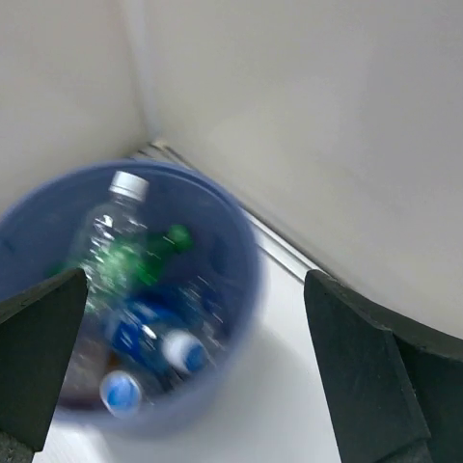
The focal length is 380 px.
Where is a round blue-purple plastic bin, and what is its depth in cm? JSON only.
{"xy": [29, 241], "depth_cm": 37.4}
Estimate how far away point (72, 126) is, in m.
0.695
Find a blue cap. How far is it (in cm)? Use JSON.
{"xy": [121, 391], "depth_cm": 30.3}
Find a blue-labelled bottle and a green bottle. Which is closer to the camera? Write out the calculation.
Blue-labelled bottle: at (143, 332), depth ~ 37.6 cm
Green bottle: at (162, 246), depth ~ 44.8 cm
Comparison: 37.6 < 44.8
Closer to the camera: blue-labelled bottle
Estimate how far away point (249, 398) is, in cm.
50.4
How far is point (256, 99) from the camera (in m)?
0.530
